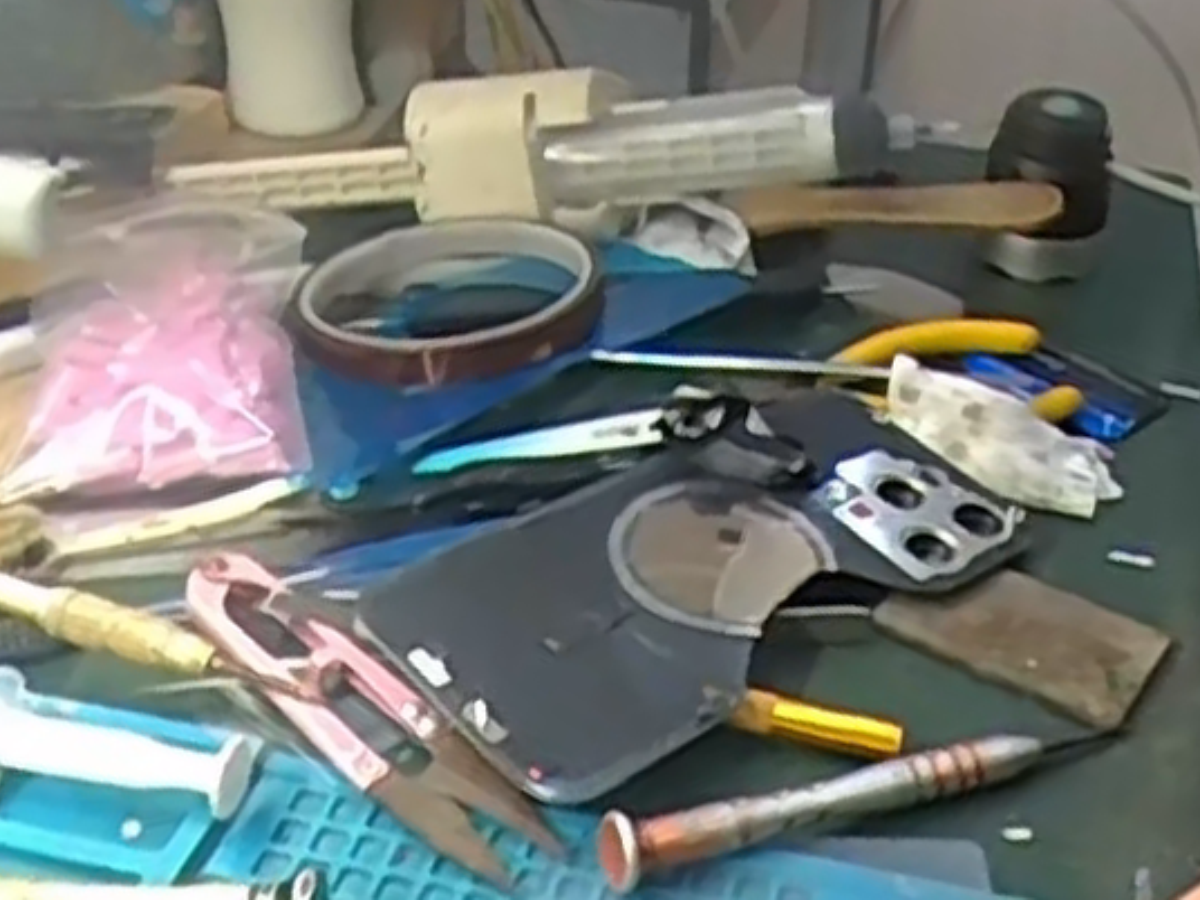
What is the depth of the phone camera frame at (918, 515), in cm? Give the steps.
Edges: (835, 464), (994, 549)
True size parallel to the image plane ≈ 4.5 cm
Apparent size = √((994 - 835)² + (549 - 464)²) = 180 px
Focal length ≈ 1540 px
Depth = focal length · true size / apparent size = 1540 · 4.5 / 180 = 38.5 cm
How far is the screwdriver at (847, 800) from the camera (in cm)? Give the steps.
Edges: (605, 879), (1115, 730)
True size parallel to the image plane ≈ 10.4 cm
Apparent size = √((1115 - 605)² + (879 - 730)²) = 531 px
Depth = focal length · true size / apparent size = 1540 · 10.4 / 531 = 30.2 cm
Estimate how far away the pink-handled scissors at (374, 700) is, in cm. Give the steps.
Edges: (195, 567), (512, 884)
True size parallel to the image plane ≈ 9.0 cm
Apparent size = √((512 - 195)² + (884 - 567)²) = 448 px
Depth = focal length · true size / apparent size = 1540 · 9.0 / 448 = 30.9 cm
